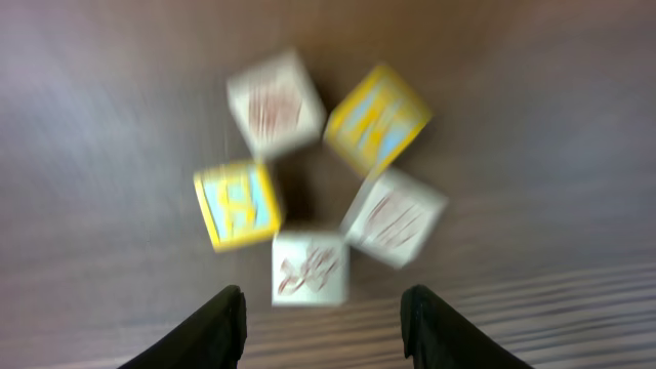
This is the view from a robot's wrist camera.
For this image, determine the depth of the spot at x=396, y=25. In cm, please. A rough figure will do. 16
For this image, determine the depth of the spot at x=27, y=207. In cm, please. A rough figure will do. 16
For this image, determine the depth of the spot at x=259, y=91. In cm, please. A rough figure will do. 13
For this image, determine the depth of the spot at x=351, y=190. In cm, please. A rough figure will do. 17
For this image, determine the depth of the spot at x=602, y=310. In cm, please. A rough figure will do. 18
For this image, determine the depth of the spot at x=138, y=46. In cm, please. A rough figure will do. 16
